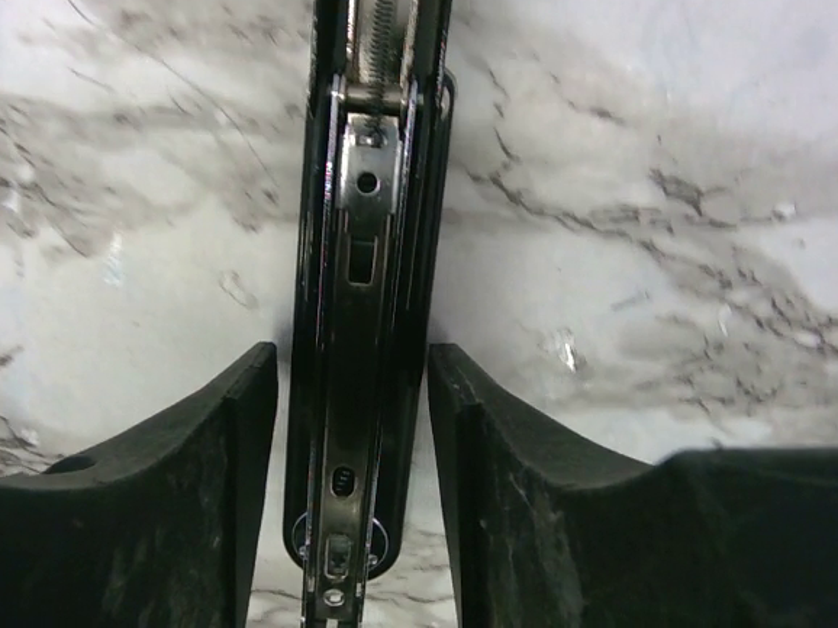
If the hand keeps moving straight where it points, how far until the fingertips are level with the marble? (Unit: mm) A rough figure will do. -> Roughly 11 mm
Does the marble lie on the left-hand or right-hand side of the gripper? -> Right
